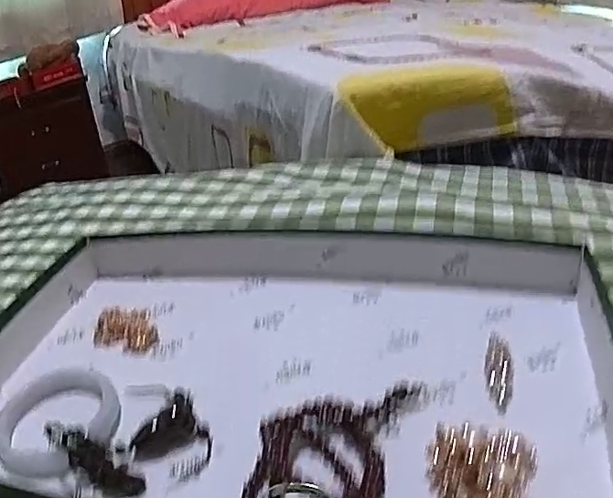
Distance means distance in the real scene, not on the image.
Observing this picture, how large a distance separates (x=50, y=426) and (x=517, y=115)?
1.958 ft

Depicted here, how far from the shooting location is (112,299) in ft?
1.18

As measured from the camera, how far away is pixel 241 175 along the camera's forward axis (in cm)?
55.2

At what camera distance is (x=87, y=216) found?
0.51 meters

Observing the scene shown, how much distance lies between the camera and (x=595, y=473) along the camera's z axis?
7.72 inches

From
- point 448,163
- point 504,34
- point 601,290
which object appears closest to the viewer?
point 601,290

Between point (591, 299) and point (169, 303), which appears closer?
point (591, 299)

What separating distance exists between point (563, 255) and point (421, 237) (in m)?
0.08

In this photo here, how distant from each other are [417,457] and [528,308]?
130 millimetres

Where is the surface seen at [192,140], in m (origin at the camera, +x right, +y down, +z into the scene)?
(-0.231, -0.231, 1.139)

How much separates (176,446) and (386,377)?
10.5 centimetres

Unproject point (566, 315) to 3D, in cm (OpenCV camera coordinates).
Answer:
(14.7, 3.1, 29.3)

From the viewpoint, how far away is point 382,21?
1.32 m

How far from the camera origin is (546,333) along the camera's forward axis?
0.919 ft

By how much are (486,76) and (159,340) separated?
0.50m

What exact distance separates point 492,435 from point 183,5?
2212mm

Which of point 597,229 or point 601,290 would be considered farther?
point 597,229

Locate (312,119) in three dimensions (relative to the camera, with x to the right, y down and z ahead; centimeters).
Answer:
(0.7, -14.4, 61.1)

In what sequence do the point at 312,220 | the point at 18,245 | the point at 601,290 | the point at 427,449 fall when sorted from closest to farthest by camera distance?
the point at 427,449 → the point at 601,290 → the point at 312,220 → the point at 18,245

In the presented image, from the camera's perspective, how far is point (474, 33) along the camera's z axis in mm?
990

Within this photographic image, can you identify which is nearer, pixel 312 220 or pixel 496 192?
pixel 312 220

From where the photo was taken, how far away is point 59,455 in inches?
8.79

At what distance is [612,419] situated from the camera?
8.27 inches
